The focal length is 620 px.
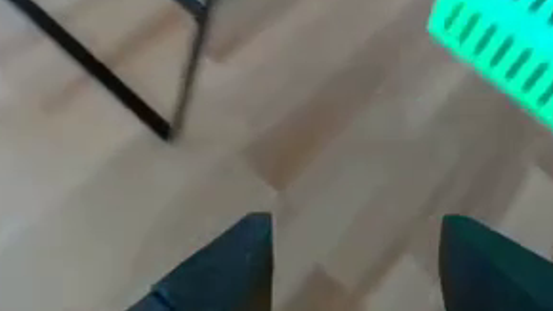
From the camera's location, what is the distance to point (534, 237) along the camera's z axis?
444mm

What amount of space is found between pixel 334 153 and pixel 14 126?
20.2cm

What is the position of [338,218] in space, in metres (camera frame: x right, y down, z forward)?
(0.041, 0.041, 0.404)

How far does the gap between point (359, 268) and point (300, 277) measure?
1.61 inches

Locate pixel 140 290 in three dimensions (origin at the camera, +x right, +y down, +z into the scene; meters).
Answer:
(-0.074, 0.074, 0.347)

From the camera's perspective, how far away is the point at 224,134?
0.41 metres

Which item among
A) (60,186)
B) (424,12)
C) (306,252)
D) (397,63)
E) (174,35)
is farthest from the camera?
(424,12)

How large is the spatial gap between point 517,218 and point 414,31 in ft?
0.56

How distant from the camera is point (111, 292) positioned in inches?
13.45

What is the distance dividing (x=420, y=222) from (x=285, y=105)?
123mm

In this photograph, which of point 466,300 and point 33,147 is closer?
point 466,300

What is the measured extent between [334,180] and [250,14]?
0.14 m

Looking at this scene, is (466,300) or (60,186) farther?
(60,186)

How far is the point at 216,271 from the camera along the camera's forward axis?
8.1 cm

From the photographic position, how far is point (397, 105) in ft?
1.52

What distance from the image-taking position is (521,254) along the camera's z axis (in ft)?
0.28

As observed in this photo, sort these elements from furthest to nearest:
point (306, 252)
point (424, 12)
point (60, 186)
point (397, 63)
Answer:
point (424, 12) → point (397, 63) → point (306, 252) → point (60, 186)

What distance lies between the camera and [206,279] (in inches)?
3.13

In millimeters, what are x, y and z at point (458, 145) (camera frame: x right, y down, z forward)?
(139, -7, 463)

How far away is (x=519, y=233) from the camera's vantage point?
442mm

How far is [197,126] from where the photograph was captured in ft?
1.32

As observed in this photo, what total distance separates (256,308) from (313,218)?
314 mm

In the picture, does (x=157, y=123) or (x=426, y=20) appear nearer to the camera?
(x=157, y=123)
